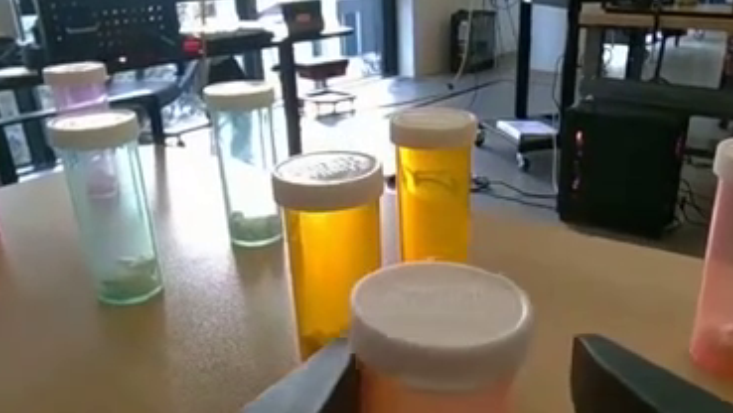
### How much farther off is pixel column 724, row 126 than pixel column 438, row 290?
roughly 2.67 m

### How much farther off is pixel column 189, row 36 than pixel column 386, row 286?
roughly 2.33 m

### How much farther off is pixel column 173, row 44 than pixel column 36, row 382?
roughly 2.16 m

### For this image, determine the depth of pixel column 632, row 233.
roughly 2.58 m

